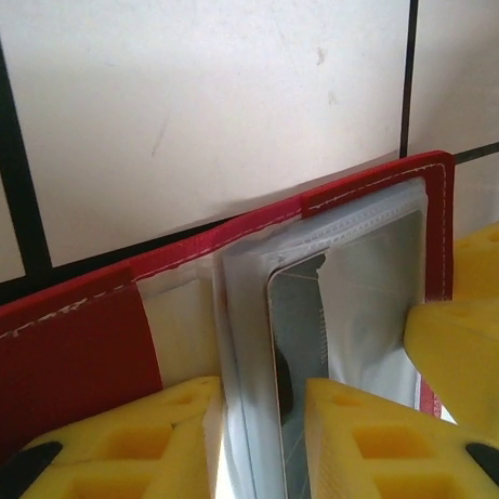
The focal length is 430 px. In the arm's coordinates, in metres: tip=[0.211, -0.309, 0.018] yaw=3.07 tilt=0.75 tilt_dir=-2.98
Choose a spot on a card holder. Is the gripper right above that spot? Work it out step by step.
Card holder: at (33, 358)
Going straight down, the gripper lands at: (263, 397)
Offset right in the picture ~ -0.042 m
Offset up in the picture ~ 0.025 m
Picture right, in the arm's axes = (cos(yaw), sin(yaw)) = (cos(3.07), sin(3.07)) = (-0.997, 0.072)
Picture up, in the arm's axes = (-sin(yaw), cos(yaw)) = (-0.072, -0.997)
Move = offset right * picture right + offset up * picture up = -0.042 * (-0.997, 0.072) + 0.025 * (-0.072, -0.997) = (0.040, -0.028) m
Goal = tip + move = (0.211, -0.309) + (0.040, -0.028) = (0.251, -0.337) m
Distance to move = sqrt(0.040**2 + (-0.028)**2) = 0.049 m
Lined up (within 0.02 m)? 0.049 >= 0.02, so no
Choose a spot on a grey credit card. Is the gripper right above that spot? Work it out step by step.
Grey credit card: at (297, 316)
Going straight down, the gripper lands at: (263, 397)
Offset right in the picture ~ 0.008 m
Offset up in the picture ~ 0.018 m
Picture right, in the arm's axes = (cos(yaw), sin(yaw)) = (cos(3.07), sin(3.07)) = (-0.997, 0.072)
Picture up, in the arm's axes = (-sin(yaw), cos(yaw)) = (-0.072, -0.997)
Move = offset right * picture right + offset up * picture up = 0.008 * (-0.997, 0.072) + 0.018 * (-0.072, -0.997) = (-0.009, -0.017) m
Goal = tip + move = (0.211, -0.309) + (-0.009, -0.017) = (0.202, -0.326) m
Distance to move = sqrt((-0.009)**2 + (-0.017)**2) = 0.019 m
Lined up (within 0.02 m)? 0.019 < 0.02, so yes
